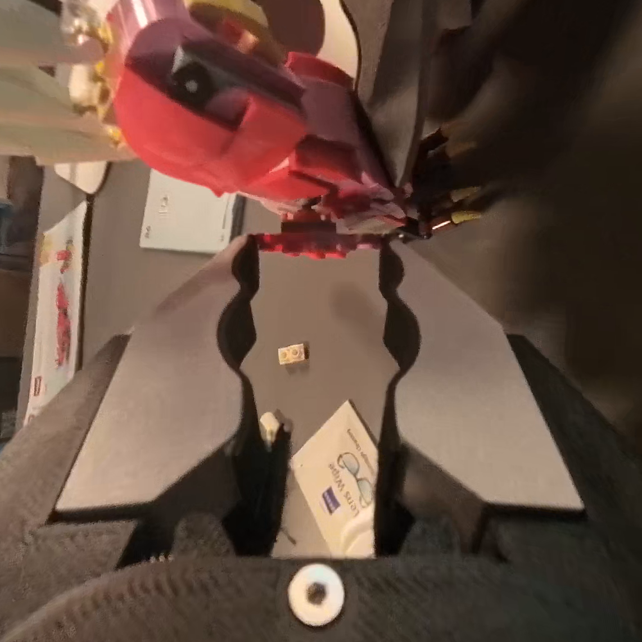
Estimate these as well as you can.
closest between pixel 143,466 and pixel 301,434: pixel 143,466
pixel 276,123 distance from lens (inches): 4.0
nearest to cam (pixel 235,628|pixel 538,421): pixel 235,628
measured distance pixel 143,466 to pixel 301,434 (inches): 6.4
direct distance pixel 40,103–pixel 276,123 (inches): 2.0
